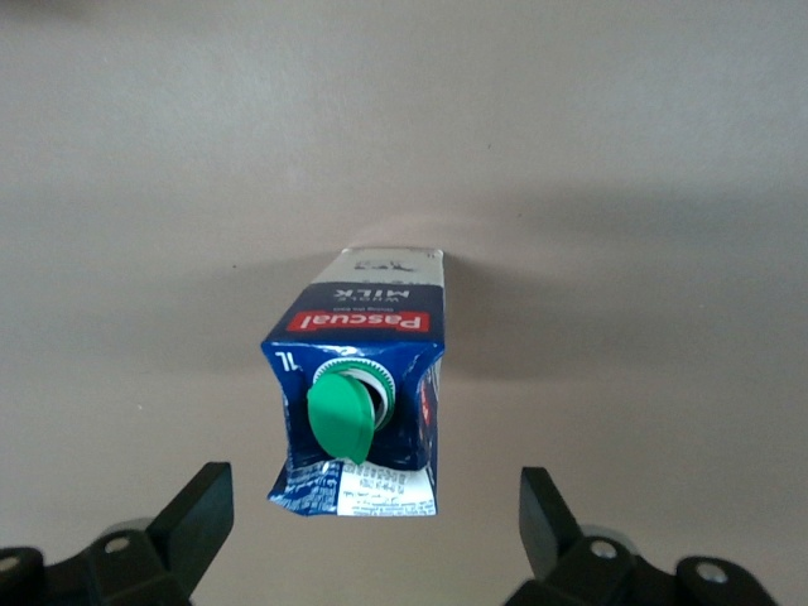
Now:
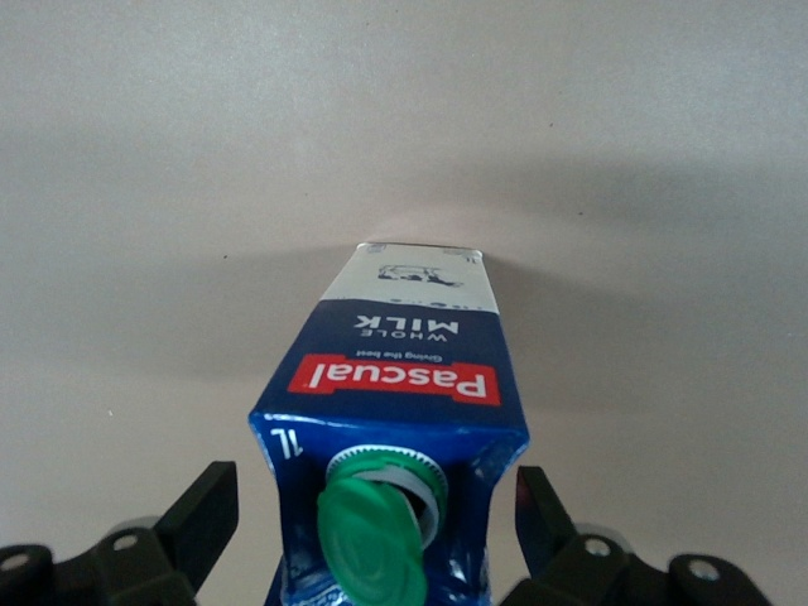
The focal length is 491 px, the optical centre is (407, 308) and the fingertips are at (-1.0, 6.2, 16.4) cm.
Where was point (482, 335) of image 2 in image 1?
[426, 297]
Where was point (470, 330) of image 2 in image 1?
[417, 295]
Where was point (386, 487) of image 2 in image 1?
[352, 379]
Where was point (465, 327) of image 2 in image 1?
[414, 293]
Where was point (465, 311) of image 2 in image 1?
[416, 285]
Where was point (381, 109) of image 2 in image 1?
[355, 141]
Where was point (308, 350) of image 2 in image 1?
[300, 309]
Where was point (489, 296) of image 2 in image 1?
[438, 276]
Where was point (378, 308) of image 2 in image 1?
[351, 285]
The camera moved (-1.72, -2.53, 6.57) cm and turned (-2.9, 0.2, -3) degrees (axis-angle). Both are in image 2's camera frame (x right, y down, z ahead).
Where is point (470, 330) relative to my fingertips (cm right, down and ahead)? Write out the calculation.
Match in image 1: (417, 295)
Lens distortion: small
Corrected for the turn = (417, 295) rotated by (2.9, -0.2, 3) degrees = (417, 271)
Shift in y = 271 - 330 = -59 px
Pixels from centre = 271 - 308 = -37 px
Depth = (focal length * move down - pixels from centre * move ahead) / shift = (491 * (-2.53) - (-37) * 6.57) / (-59) = (-1242.23 - (-243.09)) / (-59) = -999.14 / (-59) = 16.9 cm
Right of the camera = (x - centre x) * depth / focal length = (470 - 407) * 16.9 / 491 = 2.2 cm
Down from the camera = (y - centre y) * depth / focal length = (330 - 308) * 16.9 / 491 = 0.8 cm
Offset = (right, down, depth) - fingertips = (2.2, 0.8, 16.9) - (-1.0, 6.2, 16.4) = (3.2, -5.4, 0.5) cm
Is that point where the fingertips would close? no
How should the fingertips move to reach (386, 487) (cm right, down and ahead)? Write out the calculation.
Match in image 1: (352, 379)
Lens distortion: small
Corrected for the turn = (352, 379) rotated by (2.9, -0.2, 3) degrees = (348, 351)
Shift in y = 351 - 487 = -136 px
Pixels from centre = 351 - 308 = 43 px
Depth = (focal length * move down - pixels from centre * move ahead) / shift = (491 * (-2.53) - 43 * 6.57) / (-136) = (-1242.23 - 282.51) / (-136) = -1524.74 / (-136) = 11.2 cm
Right of the camera = (x - centre x) * depth / focal length = (386 - 407) * 11.2 / 491 = -0.5 cm
Down from the camera = (y - centre y) * depth / focal length = (487 - 308) * 11.2 / 491 = 4.1 cm
Offset = (right, down, depth) - fingertips = (-0.5, 4.1, 11.2) - (-1.0, 6.2, 16.4) = (0.5, -2.1, -5.2) cm
Is that point where the fingertips would close? no
